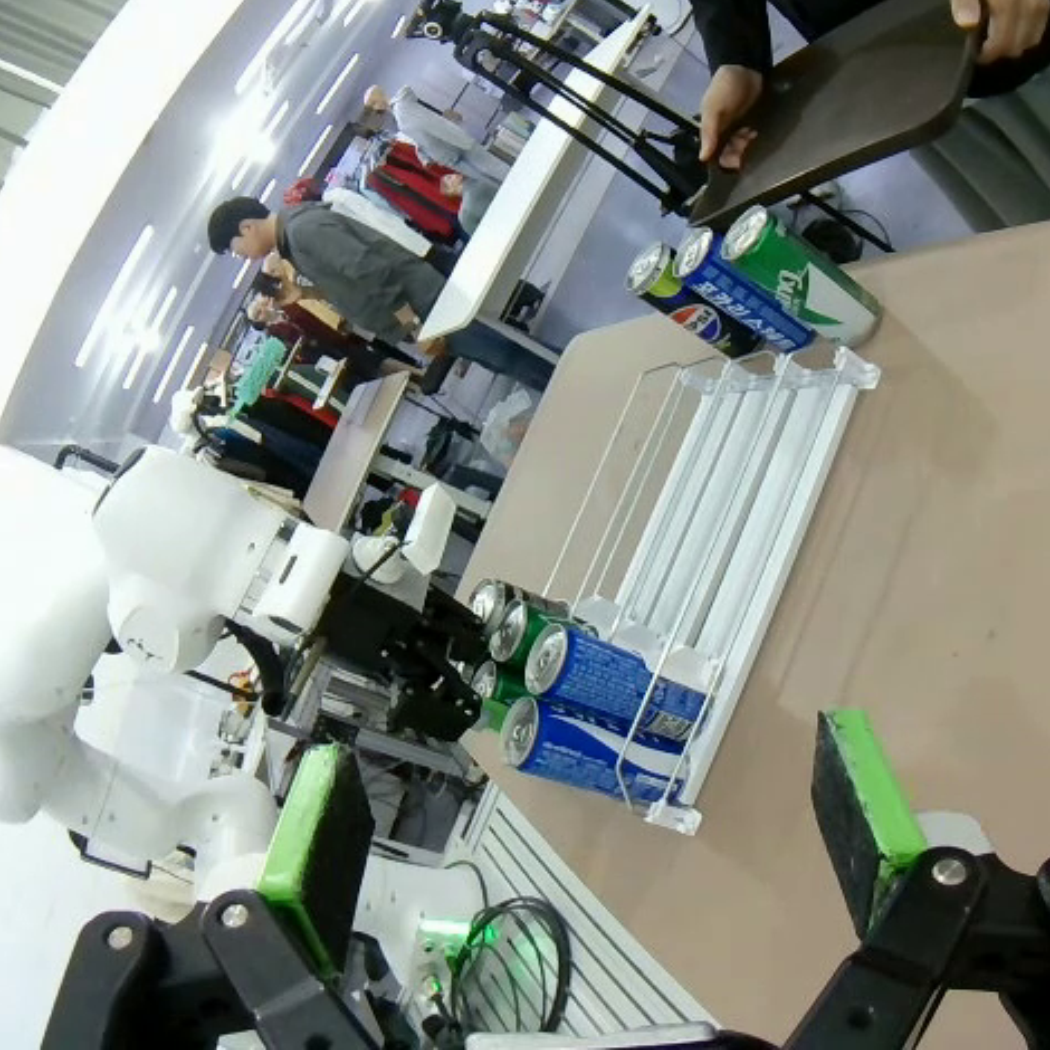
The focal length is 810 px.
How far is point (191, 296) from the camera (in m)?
4.016
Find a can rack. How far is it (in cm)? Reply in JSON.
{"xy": [724, 479], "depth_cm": 70.5}
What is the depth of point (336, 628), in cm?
53.7
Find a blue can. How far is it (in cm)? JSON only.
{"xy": [700, 266], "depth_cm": 63.8}
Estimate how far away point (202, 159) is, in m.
3.726
